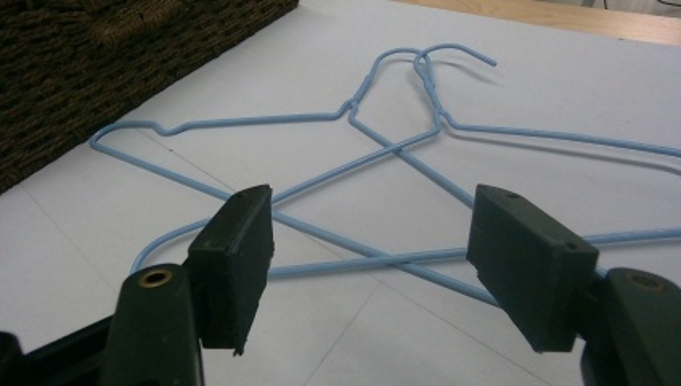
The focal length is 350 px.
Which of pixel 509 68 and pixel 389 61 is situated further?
pixel 389 61

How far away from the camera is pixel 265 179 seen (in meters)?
0.24

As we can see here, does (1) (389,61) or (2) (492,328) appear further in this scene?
(1) (389,61)

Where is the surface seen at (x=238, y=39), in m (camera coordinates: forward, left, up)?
(0.380, 0.111, 0.167)

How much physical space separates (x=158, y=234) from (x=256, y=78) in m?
0.18

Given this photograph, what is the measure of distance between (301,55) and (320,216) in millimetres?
202

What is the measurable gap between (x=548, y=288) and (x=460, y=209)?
141 mm

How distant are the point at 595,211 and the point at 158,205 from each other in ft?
0.90

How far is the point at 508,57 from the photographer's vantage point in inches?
11.85

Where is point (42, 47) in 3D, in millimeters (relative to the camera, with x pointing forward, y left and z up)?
(255, 219, 106)

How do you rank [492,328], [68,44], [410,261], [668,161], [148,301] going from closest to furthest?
1. [148,301]
2. [492,328]
3. [410,261]
4. [668,161]
5. [68,44]

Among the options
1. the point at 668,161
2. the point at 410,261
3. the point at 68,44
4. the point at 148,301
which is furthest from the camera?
the point at 68,44

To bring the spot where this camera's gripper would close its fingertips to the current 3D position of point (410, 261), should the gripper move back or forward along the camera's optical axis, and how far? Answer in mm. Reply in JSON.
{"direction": "forward", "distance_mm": 76}

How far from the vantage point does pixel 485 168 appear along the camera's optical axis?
0.737 feet

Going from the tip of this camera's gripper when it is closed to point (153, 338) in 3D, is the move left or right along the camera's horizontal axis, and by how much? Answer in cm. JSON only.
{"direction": "left", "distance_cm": 3.7}

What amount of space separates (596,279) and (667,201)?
180 mm

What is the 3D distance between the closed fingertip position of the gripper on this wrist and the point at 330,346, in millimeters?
88

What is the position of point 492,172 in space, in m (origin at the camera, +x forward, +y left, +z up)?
(0.221, -0.097, 0.012)

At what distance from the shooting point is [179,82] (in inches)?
13.62

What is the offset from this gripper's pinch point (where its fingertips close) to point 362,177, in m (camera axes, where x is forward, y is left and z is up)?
(0.121, -0.006, 0.016)

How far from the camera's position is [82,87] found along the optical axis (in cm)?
28.7

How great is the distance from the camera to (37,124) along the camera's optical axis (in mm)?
273

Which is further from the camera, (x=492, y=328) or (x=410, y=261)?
(x=410, y=261)

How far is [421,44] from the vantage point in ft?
1.09

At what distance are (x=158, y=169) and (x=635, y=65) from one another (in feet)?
1.24

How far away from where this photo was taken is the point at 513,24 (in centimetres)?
33.3

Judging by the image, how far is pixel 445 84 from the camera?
0.944 feet
